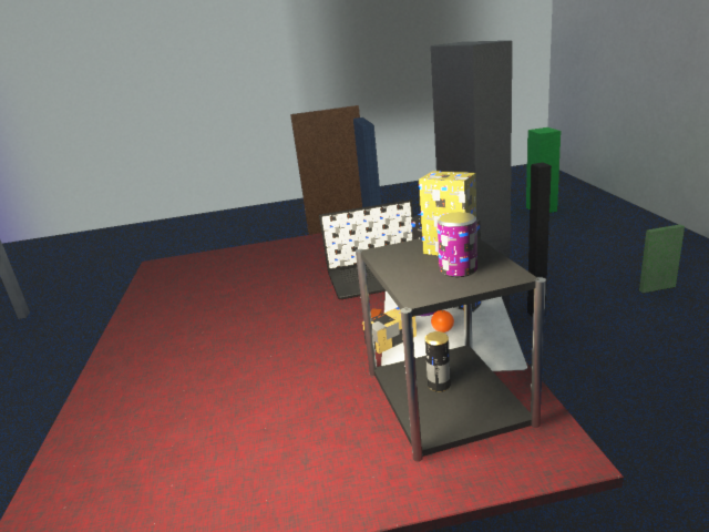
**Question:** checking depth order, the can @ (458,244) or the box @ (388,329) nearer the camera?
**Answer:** the can

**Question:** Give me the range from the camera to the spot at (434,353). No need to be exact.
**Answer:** 116 cm

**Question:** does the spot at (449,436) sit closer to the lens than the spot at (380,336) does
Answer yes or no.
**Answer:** yes

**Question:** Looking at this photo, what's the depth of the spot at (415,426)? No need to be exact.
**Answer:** 100 cm

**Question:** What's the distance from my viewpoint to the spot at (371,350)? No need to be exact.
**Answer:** 129 cm

